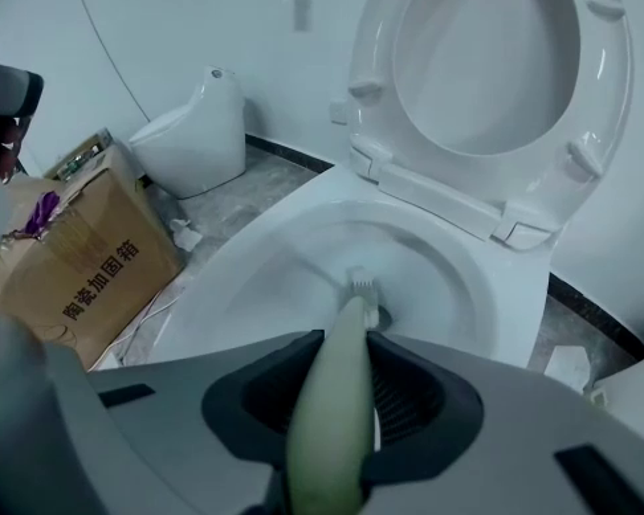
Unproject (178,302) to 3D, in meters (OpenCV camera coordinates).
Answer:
(-0.163, 0.053, 0.206)

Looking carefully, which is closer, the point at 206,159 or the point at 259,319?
the point at 259,319

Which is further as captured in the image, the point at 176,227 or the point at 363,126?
the point at 176,227

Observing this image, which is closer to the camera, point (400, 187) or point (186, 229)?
point (400, 187)

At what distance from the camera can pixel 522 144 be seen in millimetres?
147

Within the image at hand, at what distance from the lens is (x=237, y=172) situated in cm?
110.9

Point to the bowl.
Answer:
(263, 277)

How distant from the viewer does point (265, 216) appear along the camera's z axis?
278mm

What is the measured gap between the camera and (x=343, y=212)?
29.3 cm

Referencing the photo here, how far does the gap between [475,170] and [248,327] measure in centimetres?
34.4

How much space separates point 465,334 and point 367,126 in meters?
0.33

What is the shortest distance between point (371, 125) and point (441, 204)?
158mm

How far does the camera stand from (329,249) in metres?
0.34

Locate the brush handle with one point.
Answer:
(330, 407)

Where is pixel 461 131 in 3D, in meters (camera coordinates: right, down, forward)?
(0.194, -0.175, 0.207)

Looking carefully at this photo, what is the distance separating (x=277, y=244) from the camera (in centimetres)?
27.0

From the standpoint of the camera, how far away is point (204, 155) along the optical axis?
0.91 metres

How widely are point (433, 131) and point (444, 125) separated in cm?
1.9

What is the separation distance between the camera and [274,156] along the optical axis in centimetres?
124.8
